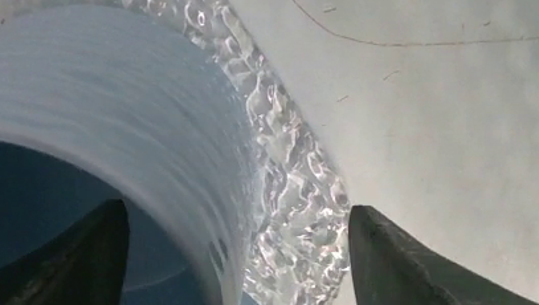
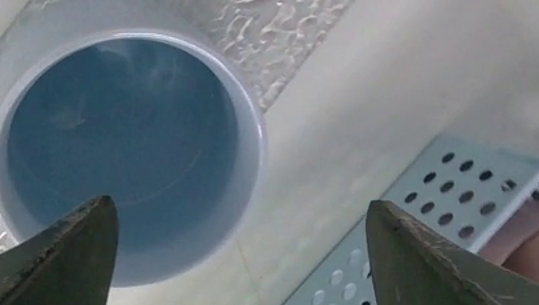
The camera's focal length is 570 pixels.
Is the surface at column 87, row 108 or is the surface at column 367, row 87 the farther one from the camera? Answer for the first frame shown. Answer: surface at column 367, row 87
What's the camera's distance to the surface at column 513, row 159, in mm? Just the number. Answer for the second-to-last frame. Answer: 194
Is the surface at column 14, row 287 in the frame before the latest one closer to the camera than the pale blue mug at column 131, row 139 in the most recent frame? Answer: Yes.
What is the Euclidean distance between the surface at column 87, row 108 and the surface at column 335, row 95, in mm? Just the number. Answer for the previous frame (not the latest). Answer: 95
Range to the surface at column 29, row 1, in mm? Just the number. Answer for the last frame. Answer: 236
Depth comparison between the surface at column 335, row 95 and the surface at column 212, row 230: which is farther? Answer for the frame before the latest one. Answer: surface at column 335, row 95
